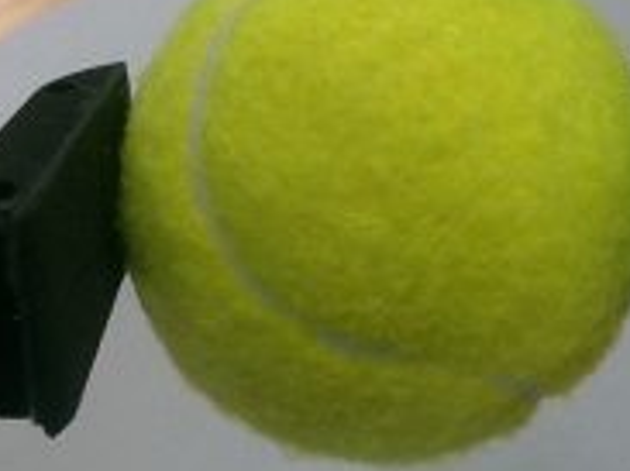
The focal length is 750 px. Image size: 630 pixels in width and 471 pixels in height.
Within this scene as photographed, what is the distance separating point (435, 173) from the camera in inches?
3.20

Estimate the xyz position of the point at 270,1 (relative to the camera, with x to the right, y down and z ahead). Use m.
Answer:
(-0.005, -0.028, 0.088)

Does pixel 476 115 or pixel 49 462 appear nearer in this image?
pixel 476 115

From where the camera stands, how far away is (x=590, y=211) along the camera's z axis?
0.09 metres

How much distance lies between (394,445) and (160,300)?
0.03 m

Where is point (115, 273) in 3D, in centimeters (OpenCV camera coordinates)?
(-2.7, 0.5, 10.2)

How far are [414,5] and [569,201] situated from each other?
2.9 centimetres

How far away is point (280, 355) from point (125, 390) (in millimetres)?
159

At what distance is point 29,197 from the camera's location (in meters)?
0.08

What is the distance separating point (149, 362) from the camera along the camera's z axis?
0.786ft

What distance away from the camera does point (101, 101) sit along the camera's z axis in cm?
9.8

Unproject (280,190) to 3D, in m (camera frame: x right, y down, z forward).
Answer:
(-0.004, -0.005, 0.084)

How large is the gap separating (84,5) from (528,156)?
301 millimetres

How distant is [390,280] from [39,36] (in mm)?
291

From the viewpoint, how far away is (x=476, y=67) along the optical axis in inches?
3.26

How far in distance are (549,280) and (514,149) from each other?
0.050 feet

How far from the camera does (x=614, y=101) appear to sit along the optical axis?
0.295 ft

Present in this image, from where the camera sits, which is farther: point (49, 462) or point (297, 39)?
point (49, 462)

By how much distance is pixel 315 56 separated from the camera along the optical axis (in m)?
0.08

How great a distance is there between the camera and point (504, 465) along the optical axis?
0.721 ft
